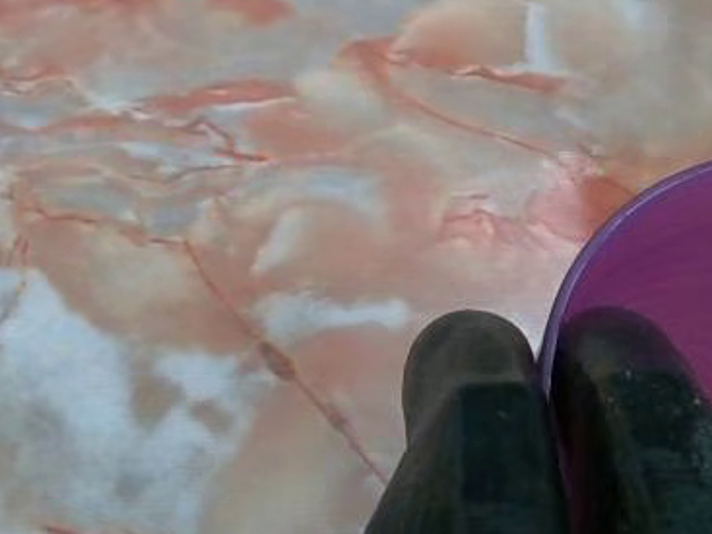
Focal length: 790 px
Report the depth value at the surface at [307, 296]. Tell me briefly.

Looks like 0.202 m.

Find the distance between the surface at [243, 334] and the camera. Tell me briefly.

0.197 m, roughly.

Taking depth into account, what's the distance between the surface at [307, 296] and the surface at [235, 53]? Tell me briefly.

approx 0.093 m

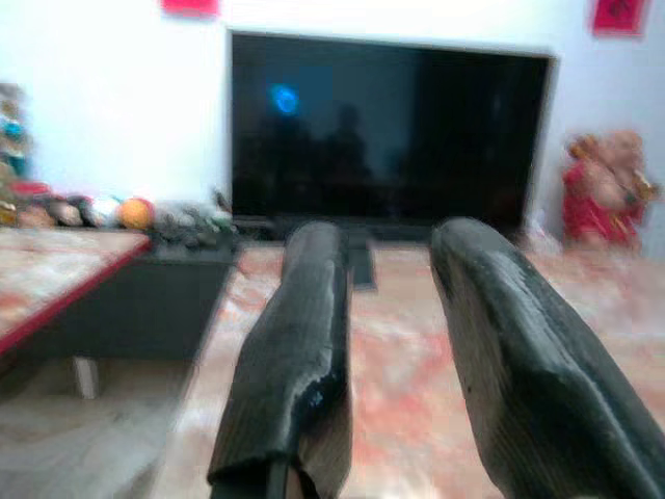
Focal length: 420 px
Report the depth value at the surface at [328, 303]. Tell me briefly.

Looks like 0.067 m.

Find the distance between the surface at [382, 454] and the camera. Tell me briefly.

0.338 m, roughly.

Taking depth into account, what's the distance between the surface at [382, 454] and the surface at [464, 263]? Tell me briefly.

approx 0.309 m

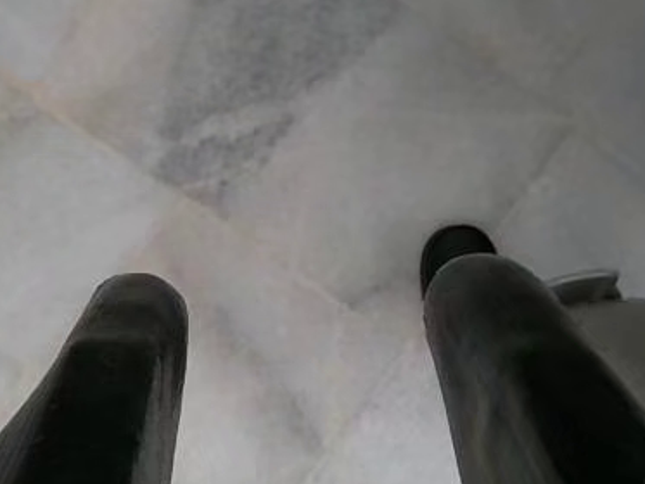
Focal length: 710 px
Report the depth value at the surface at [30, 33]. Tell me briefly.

Looks like 0.635 m.

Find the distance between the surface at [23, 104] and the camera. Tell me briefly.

0.640 m, roughly.

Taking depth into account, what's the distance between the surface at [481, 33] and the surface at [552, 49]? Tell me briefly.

approx 0.061 m

